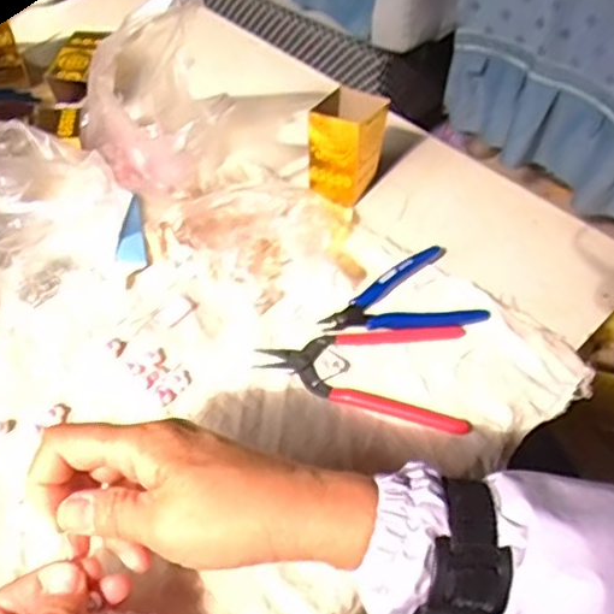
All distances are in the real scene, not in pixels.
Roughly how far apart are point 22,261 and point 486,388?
0.350 metres

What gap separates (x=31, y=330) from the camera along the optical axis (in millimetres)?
510

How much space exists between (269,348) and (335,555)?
0.212m

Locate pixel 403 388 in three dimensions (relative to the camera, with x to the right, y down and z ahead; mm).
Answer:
(66, 56, 493)

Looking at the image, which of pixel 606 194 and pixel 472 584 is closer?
pixel 472 584

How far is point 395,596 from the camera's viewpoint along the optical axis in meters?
0.313

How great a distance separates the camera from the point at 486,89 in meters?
1.240

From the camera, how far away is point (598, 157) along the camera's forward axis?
1.165m

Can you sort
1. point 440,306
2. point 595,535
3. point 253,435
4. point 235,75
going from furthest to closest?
point 235,75, point 440,306, point 253,435, point 595,535

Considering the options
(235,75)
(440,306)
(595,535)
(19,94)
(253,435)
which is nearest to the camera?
(595,535)

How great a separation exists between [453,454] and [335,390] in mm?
89

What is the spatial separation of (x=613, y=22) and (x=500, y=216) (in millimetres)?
620

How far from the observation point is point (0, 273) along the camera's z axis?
50.6cm

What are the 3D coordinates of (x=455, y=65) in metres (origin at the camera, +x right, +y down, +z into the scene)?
(0.261, -0.423, 1.272)

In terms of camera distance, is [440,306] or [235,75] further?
[235,75]

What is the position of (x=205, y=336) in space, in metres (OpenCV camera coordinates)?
(-0.072, 0.021, 0.515)

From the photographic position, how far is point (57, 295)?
20.92 inches

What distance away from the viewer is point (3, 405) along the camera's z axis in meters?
0.472

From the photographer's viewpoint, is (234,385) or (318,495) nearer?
(318,495)

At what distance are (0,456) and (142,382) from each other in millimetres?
95

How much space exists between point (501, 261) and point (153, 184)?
29.3 centimetres

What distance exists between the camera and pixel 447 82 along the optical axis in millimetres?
1305

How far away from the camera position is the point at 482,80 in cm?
123.8
